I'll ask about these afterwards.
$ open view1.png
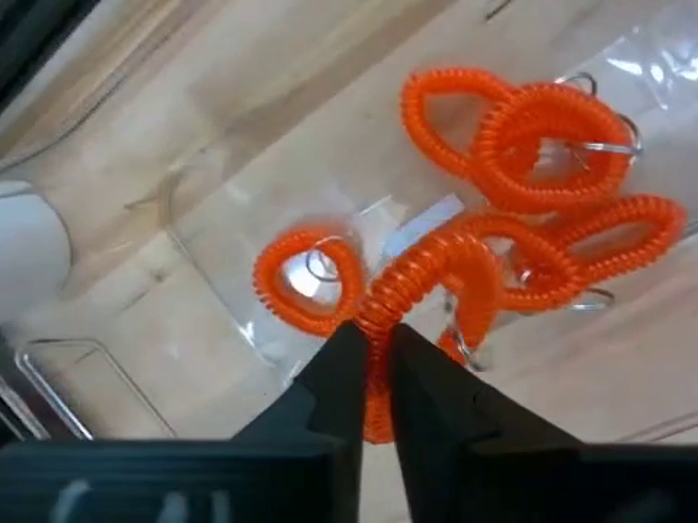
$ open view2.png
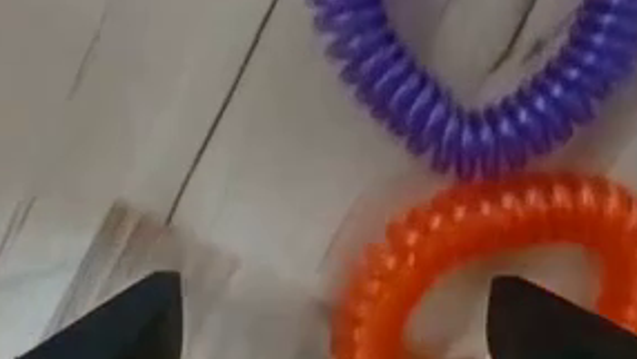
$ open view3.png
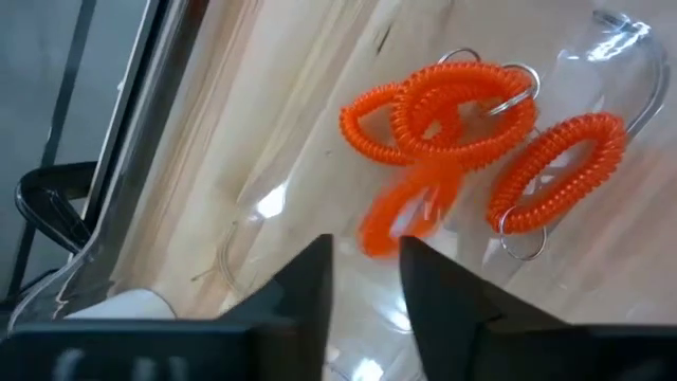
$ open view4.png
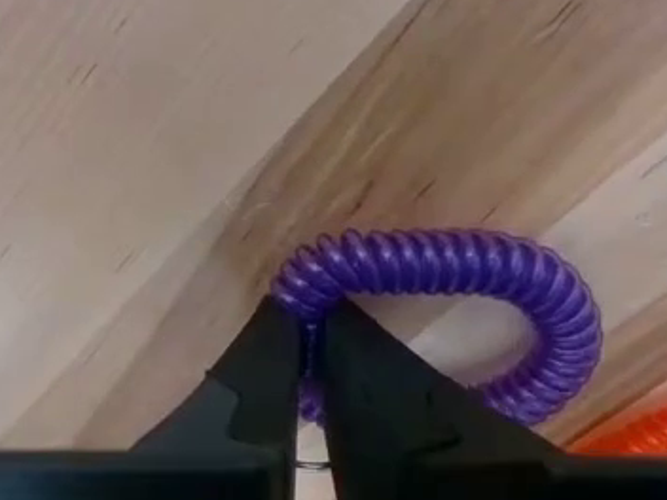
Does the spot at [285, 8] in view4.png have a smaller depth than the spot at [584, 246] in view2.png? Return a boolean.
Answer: True
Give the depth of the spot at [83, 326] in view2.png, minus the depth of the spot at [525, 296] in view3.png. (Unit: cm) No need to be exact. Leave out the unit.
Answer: -8
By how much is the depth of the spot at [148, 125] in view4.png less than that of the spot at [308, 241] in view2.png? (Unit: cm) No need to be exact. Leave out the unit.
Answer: 2
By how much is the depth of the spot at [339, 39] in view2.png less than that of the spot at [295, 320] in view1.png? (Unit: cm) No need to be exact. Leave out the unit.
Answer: 13
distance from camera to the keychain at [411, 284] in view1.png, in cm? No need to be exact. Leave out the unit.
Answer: 11
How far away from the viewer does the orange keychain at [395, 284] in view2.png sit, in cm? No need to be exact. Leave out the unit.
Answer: 10
